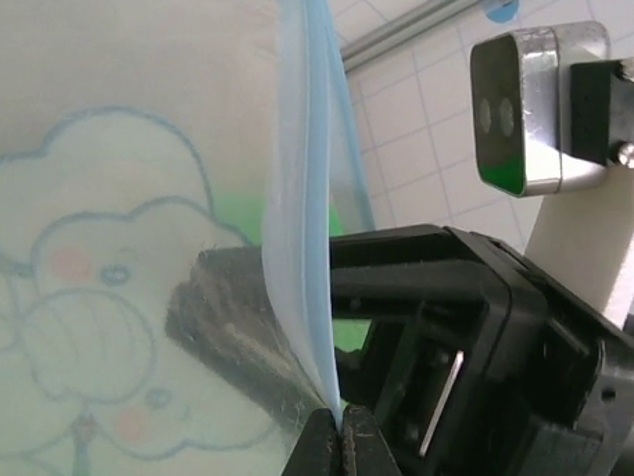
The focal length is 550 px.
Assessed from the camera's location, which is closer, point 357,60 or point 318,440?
point 318,440

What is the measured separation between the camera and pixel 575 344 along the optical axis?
116mm

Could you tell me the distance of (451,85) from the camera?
0.807 m

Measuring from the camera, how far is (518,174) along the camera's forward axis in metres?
0.133

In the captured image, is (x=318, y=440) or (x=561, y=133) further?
(x=561, y=133)

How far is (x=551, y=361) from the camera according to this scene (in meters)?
0.122

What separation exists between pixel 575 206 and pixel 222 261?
0.095 m

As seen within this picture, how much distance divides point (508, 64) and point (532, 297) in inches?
2.23

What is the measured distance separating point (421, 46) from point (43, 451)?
2.625 feet

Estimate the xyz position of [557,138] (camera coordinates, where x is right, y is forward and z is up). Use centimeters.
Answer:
(5.8, 12.9, 2.4)

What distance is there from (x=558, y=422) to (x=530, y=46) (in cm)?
8.5

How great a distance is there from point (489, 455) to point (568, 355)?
32mm

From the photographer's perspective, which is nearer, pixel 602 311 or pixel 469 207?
pixel 602 311

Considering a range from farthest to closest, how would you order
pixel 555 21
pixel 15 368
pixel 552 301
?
pixel 555 21 → pixel 15 368 → pixel 552 301

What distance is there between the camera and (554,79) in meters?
0.127

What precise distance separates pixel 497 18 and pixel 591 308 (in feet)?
2.466

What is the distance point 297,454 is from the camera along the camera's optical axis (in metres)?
0.075

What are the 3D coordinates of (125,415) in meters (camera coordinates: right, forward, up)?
(-0.062, 0.175, -0.057)

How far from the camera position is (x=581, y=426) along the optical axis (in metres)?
0.112

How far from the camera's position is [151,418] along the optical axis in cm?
17.5

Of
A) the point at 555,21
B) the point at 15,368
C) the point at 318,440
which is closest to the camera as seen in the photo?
the point at 318,440

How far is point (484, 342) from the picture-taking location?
0.401 ft

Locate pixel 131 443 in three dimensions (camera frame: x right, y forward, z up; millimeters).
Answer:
(-60, 174, -66)
